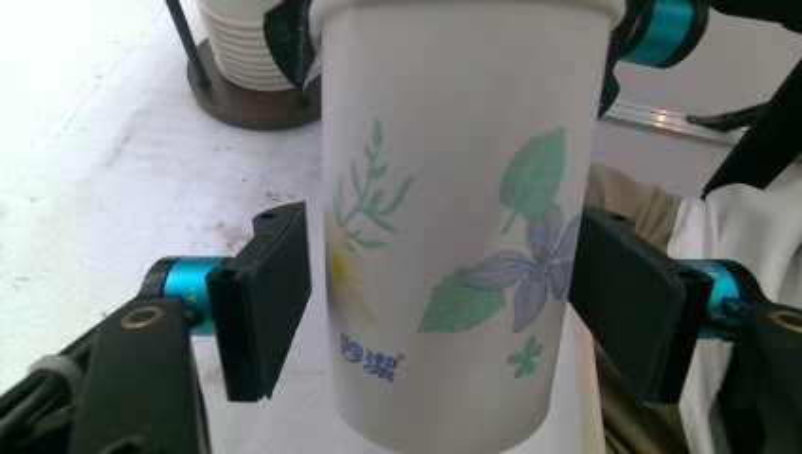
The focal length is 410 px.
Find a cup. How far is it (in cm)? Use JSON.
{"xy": [464, 80], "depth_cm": 5.4}
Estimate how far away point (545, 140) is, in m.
0.059
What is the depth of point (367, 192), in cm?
6.2
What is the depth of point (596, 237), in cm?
8.4
